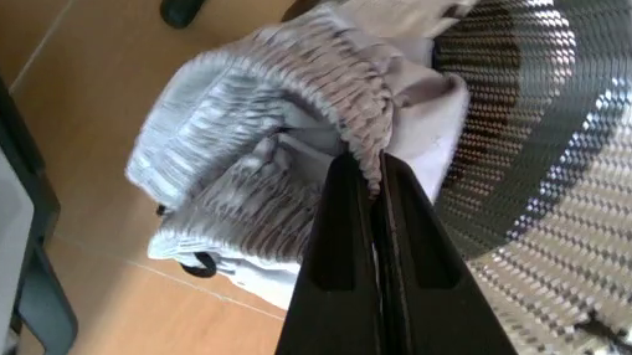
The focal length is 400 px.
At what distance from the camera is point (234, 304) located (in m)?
0.701

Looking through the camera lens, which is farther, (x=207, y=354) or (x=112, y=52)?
(x=207, y=354)

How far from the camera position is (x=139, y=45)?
50.7 centimetres

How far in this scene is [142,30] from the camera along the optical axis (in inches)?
19.73

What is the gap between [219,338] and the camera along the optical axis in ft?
2.322

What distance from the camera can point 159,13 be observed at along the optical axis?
0.501m

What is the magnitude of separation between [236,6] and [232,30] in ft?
0.098

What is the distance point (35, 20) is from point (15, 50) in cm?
4.0

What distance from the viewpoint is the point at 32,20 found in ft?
1.504

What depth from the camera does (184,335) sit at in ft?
2.228

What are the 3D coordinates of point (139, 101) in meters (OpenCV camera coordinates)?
(-0.227, -0.099, 0.534)

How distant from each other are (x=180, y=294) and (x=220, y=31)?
41.0 cm

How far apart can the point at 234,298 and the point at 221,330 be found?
0.221ft

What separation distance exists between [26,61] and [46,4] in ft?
0.224

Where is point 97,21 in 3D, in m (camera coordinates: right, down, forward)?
(-0.252, -0.181, 0.480)

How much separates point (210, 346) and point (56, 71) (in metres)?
0.491

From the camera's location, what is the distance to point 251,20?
54.5cm

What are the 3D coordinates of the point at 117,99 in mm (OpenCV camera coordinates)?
(-250, -98, 522)

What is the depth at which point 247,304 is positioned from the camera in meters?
0.709
